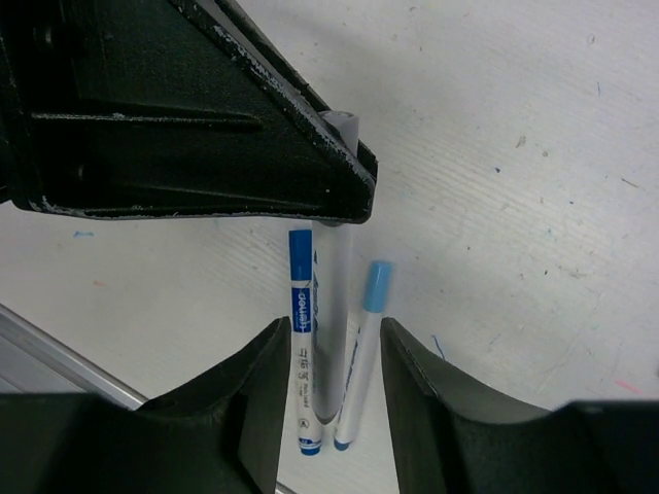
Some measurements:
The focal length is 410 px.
What's the camera-distance offset of the point at (608, 177) beyond the point at (274, 181) (cm)? Answer in JSON.
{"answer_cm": 12.0}
As seen in the photo, which lies farther from the camera: the point at (26, 140) or the point at (517, 71)? Answer in JSON.
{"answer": "point at (517, 71)"}
Pick the farther one: the point at (54, 277) or the point at (470, 346). Answer in JSON.
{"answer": "point at (54, 277)"}
What distance separates the point at (520, 114) from the camera (cm)? Answer in JSON.
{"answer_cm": 23.0}
